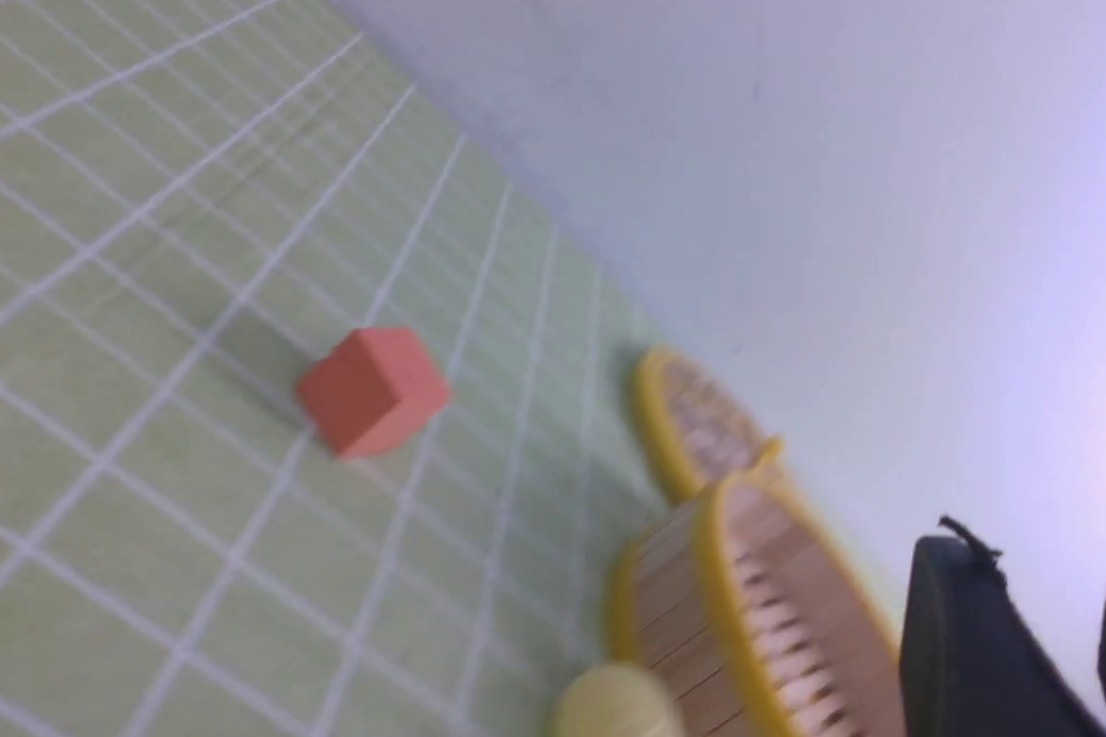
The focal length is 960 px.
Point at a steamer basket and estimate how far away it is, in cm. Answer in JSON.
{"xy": [739, 612], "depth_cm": 40.0}
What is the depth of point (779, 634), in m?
0.549
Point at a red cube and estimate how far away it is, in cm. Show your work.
Position in the image: (375, 389)
Edge pixels: (320, 431), (426, 350)
Size in the image = √((426 - 320)² + (431 - 350)²) = 133 px
Actual size ≈ 5.0 cm
Depth = focal length × actual size / size in the image = 960 × 5.0 / 133 = 36.1 cm
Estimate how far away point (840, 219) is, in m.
0.771
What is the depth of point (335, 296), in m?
0.427
